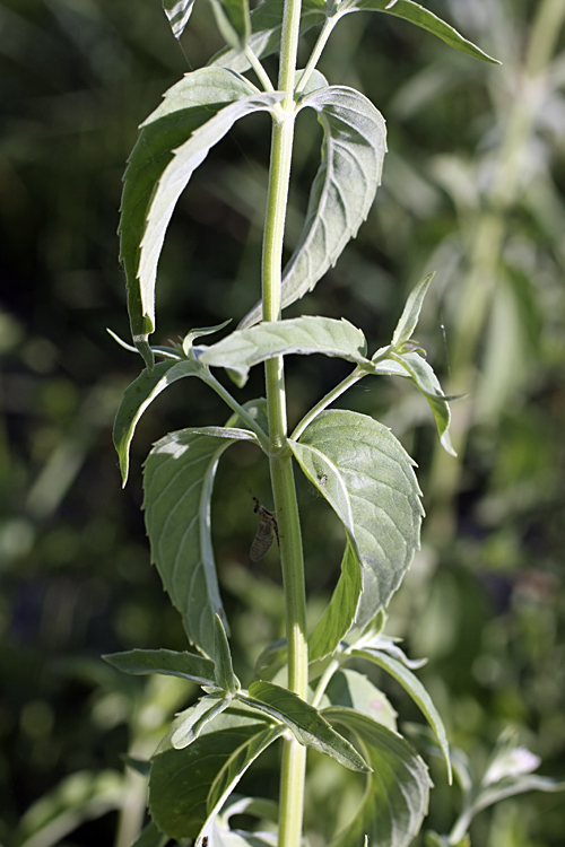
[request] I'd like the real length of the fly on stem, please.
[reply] 12 millimeters.
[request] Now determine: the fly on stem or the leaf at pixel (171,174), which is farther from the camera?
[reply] The fly on stem.
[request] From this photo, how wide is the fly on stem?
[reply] 4 millimeters.
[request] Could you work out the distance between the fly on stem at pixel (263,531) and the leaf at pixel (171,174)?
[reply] 67 millimeters.
